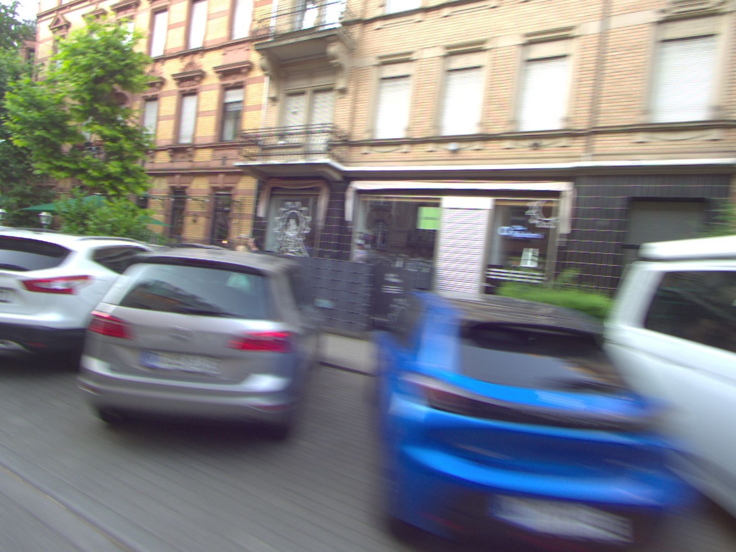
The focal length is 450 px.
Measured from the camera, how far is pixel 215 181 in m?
16.8

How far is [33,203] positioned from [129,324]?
1936 cm

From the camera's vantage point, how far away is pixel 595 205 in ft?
34.9

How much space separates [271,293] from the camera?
3.72 m

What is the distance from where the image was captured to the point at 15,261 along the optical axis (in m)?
4.83

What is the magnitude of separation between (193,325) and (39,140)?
1393 cm

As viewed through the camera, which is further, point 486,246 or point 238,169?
point 238,169

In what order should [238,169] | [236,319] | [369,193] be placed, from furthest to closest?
[238,169], [369,193], [236,319]

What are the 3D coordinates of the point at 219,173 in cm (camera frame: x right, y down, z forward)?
(-543, -361, 1659)

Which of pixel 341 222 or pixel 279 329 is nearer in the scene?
pixel 279 329

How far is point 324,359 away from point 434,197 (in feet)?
22.7

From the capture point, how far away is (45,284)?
15.4ft

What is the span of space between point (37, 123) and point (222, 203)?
6720mm

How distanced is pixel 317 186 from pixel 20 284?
10.1 metres

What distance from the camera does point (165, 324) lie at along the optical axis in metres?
3.33

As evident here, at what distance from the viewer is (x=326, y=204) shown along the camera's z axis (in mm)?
14173

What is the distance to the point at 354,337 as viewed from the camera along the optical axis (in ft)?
31.7

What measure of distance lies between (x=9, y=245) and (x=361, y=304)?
5901 mm

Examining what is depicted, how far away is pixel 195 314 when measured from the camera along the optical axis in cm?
342

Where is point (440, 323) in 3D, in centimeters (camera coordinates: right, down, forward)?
(47, 30, 293)

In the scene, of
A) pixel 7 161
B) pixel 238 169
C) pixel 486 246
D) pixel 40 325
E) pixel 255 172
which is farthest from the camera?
pixel 7 161

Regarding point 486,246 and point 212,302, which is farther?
point 486,246

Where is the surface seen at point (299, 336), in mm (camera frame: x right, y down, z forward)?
(-615, 518, 4038)
